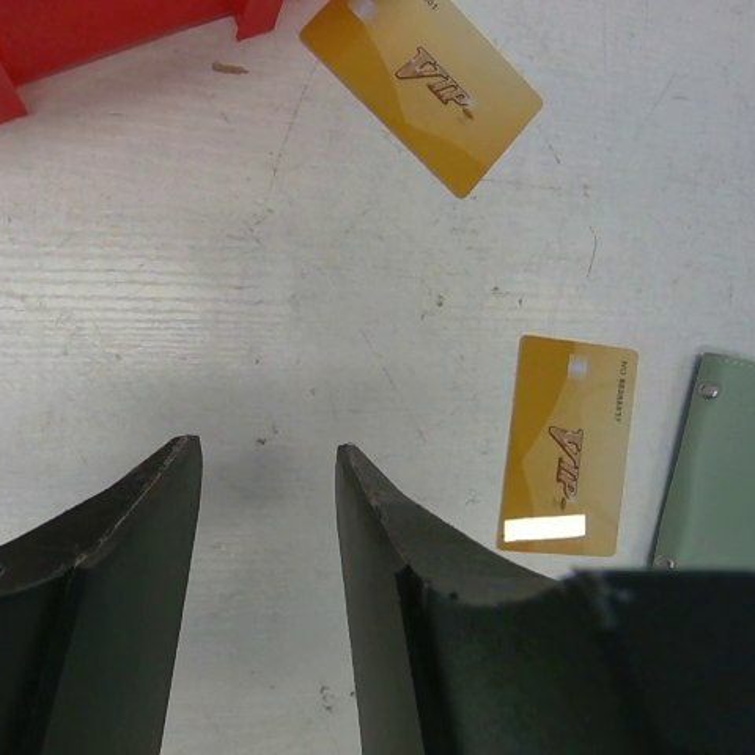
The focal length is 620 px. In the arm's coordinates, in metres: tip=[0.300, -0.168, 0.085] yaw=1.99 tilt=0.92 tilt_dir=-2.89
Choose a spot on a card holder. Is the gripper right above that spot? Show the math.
Card holder: pixel (727, 507)
Where the gripper would land: (230, 436)
Gap right in the image ~ 0.201 m
Gap up in the image ~ -0.029 m
Image right, in the arm's axes = (cos(yaw), sin(yaw)) = (cos(1.99), sin(1.99)) = (-0.407, 0.913)
Image up, in the arm's axes = (-sin(yaw), cos(yaw)) = (-0.913, -0.407)
Move = gap right * image right + gap up * image up = 0.201 * (-0.407, 0.913) + (-0.029) * (-0.913, -0.407) = (-0.055, 0.195) m
Goal = tip + move = (0.300, -0.168) + (-0.055, 0.195) = (0.245, 0.027) m
Length of the move = sqrt((-0.055)**2 + 0.195**2) = 0.203 m
Lined up (within 0.02 m)? 0.203 >= 0.02, so no
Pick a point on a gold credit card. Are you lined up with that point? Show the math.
Gold credit card: pixel (570, 425)
Where the gripper would land: (230, 436)
Gap right in the image ~ 0.135 m
Gap up in the image ~ 0.003 m
Image right, in the arm's axes = (cos(yaw), sin(yaw)) = (cos(1.99), sin(1.99)) = (-0.407, 0.913)
Image up, in the arm's axes = (-sin(yaw), cos(yaw)) = (-0.913, -0.407)
Move = gap right * image right + gap up * image up = 0.135 * (-0.407, 0.913) + 0.003 * (-0.913, -0.407) = (-0.058, 0.122) m
Goal = tip + move = (0.300, -0.168) + (-0.058, 0.122) = (0.242, -0.046) m
Length of the move = sqrt((-0.058)**2 + 0.122**2) = 0.135 m
Lined up (within 0.02 m)? 0.135 >= 0.02, so no
